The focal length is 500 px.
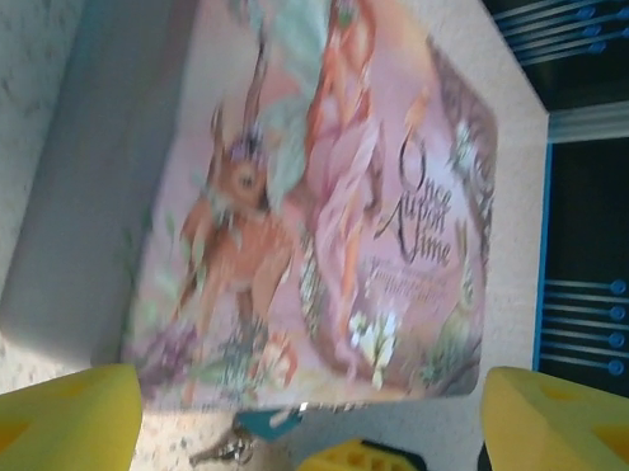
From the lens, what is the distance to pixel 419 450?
0.430 metres

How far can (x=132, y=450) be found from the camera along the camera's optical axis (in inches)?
3.61

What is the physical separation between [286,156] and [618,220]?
73.1 centimetres

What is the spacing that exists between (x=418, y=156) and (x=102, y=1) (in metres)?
0.154

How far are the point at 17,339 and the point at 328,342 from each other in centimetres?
11.1

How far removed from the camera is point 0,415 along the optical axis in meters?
0.070

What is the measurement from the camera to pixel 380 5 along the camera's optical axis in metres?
0.212

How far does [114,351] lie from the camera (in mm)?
123

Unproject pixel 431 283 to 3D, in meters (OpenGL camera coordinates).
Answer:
(0.059, -0.024, -0.254)

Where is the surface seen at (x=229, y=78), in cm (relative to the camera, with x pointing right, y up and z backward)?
(-2.5, 4.7, -14.5)

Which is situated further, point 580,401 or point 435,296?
point 435,296

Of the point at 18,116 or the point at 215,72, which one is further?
the point at 18,116

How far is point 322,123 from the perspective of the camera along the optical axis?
181 millimetres

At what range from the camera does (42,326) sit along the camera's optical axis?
15.3cm

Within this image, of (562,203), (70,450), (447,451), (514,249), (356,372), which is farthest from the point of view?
(562,203)

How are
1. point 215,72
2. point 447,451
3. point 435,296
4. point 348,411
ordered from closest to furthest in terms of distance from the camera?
1. point 215,72
2. point 435,296
3. point 348,411
4. point 447,451

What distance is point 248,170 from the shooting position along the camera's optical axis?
0.152 m

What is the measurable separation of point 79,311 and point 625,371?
74.9cm

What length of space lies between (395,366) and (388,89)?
0.406ft

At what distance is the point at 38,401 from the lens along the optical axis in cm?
7.3

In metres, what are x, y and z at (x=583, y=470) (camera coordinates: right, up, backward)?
(0.034, -0.029, -0.064)

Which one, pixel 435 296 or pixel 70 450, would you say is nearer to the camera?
pixel 70 450

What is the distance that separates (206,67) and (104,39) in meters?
0.061
